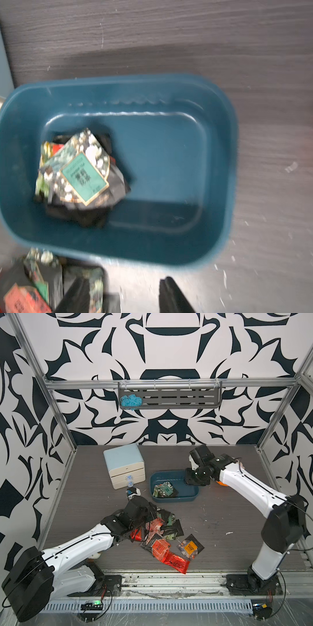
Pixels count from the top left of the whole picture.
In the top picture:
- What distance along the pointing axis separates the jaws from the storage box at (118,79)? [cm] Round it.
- 14 centimetres.
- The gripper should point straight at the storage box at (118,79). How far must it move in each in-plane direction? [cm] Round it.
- Left: 1 centimetre / up: 8 centimetres.
